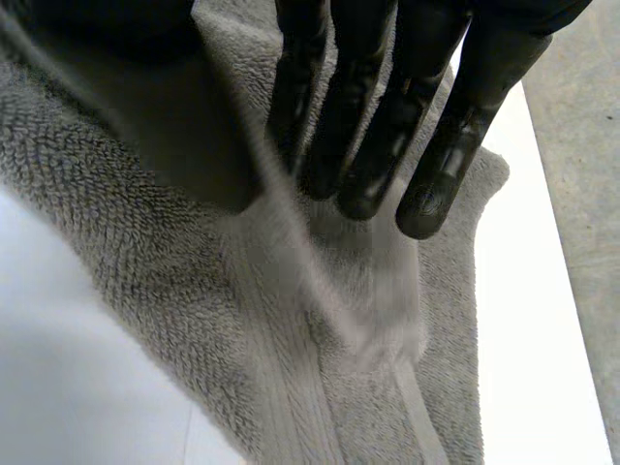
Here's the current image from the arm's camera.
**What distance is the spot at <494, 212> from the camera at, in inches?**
17.5

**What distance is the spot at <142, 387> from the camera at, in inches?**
5.3

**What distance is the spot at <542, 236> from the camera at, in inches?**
20.4

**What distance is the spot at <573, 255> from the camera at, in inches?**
21.3

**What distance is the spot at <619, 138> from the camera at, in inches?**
21.5

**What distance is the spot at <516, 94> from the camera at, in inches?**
25.3

